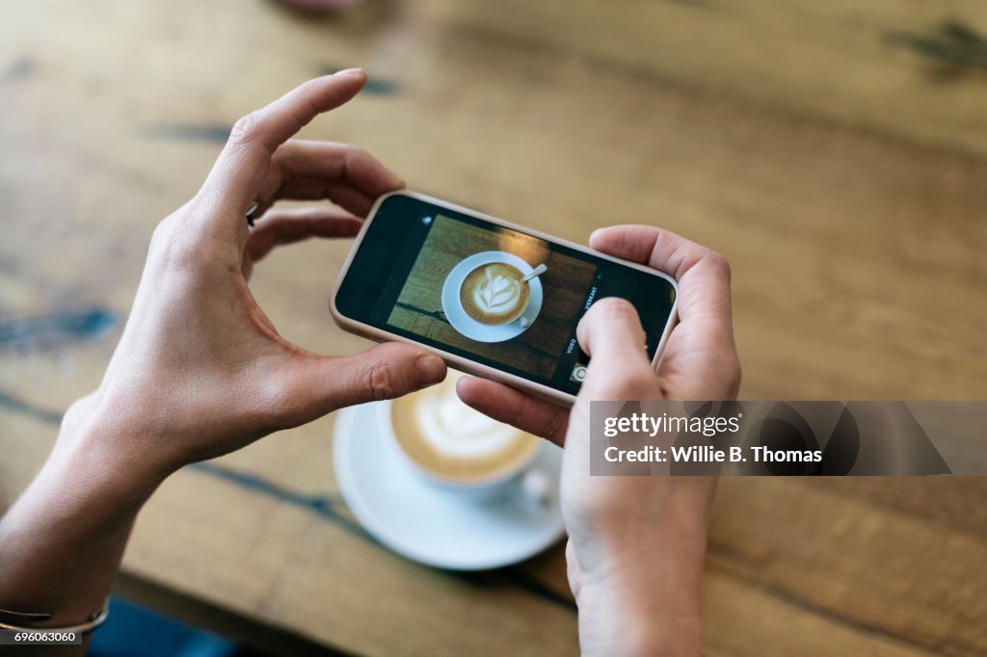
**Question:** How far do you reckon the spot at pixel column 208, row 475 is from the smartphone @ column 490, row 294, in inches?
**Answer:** 6.4 in.

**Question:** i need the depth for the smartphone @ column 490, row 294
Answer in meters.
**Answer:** 0.467 m.

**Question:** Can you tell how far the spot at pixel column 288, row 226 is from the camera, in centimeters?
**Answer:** 53.7 cm.

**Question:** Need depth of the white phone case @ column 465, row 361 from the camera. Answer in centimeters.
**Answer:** 45.1 cm.

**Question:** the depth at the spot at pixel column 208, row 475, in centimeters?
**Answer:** 51.4 cm.

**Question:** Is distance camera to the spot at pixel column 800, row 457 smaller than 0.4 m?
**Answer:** No.

